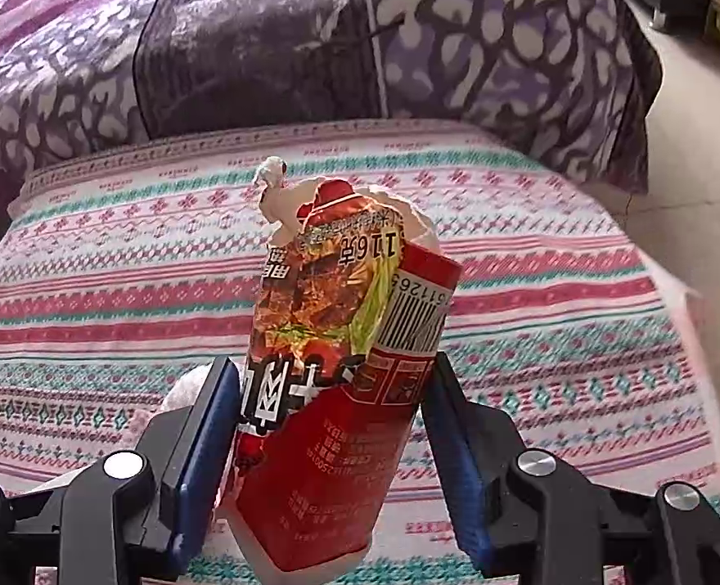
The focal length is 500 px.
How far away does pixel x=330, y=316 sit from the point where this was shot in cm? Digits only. 9.7
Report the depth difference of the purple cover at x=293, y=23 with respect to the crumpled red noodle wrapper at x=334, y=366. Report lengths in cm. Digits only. 35.6
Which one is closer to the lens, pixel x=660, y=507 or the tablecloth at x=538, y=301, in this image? pixel x=660, y=507
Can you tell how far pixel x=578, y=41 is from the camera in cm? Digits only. 42.5
